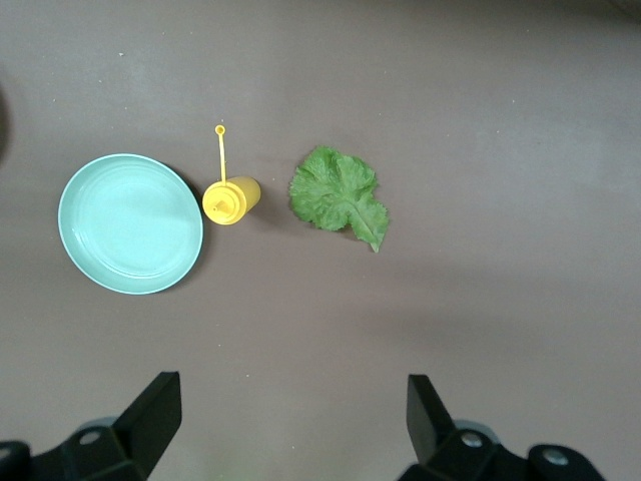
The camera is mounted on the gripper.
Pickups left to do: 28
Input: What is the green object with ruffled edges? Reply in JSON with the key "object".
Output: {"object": "lettuce leaf"}
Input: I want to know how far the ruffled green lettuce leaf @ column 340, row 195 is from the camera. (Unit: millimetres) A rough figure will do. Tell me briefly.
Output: Roughly 534 mm.
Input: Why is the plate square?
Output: The plate isn't square; it is round.
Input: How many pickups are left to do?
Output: 28 pickups
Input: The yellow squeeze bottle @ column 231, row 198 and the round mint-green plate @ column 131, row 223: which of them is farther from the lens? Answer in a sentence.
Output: The farther one is the round mint-green plate.
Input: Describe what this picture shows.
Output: A turquoise plate, a small yellow container with a thin stem, and a green leaf sit in a row on a grey surface, with two black gripper fingers at the bottom edge.
